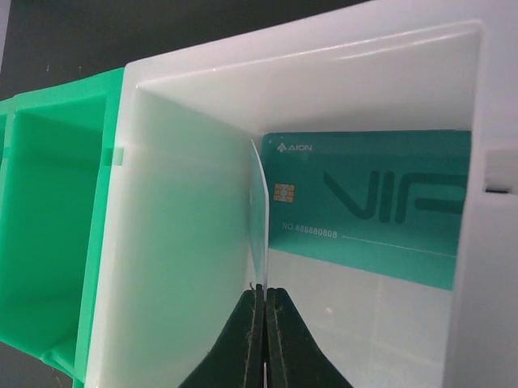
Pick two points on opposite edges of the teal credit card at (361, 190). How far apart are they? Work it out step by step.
True size ≈ 5.6 cm
Edge pixels: (355, 268), (367, 132)
Size in the image = √((367 − 355)² + (268 − 132)²) = 137 px
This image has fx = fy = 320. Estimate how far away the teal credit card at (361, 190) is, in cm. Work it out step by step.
Depth = focal length × true size ÷ size in the image = 320 × 5.6 ÷ 137 = 13.1 cm
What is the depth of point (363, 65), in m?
0.077
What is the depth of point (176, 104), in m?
0.123
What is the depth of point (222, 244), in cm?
15.3
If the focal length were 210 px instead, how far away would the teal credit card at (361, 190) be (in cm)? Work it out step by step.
Depth = focal length × true size ÷ size in the image = 210 × 5.6 ÷ 137 = 8.6 cm
